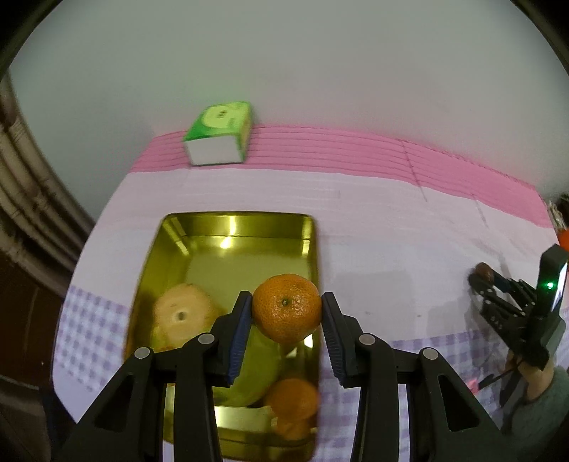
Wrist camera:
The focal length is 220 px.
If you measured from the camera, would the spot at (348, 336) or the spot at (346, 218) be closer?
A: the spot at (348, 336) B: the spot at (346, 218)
A
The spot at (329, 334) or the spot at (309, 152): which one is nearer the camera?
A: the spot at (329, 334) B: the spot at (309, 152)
A
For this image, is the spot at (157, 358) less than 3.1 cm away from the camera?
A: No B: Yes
A
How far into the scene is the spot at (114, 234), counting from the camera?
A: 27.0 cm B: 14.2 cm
A
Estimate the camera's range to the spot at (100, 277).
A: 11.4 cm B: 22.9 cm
B
